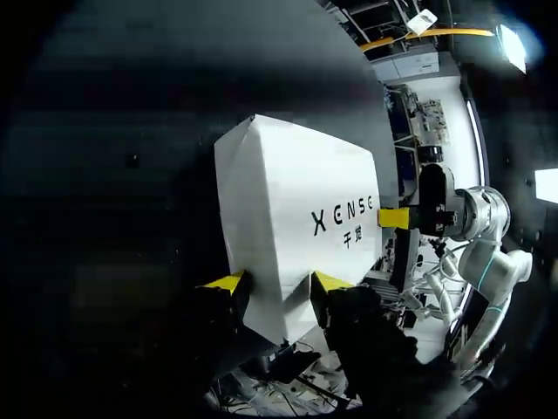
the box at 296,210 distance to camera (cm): 10.0
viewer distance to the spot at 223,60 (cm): 11.1
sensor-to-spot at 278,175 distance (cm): 9.2
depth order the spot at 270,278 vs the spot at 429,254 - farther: spot at 429,254
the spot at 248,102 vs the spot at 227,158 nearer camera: spot at 227,158
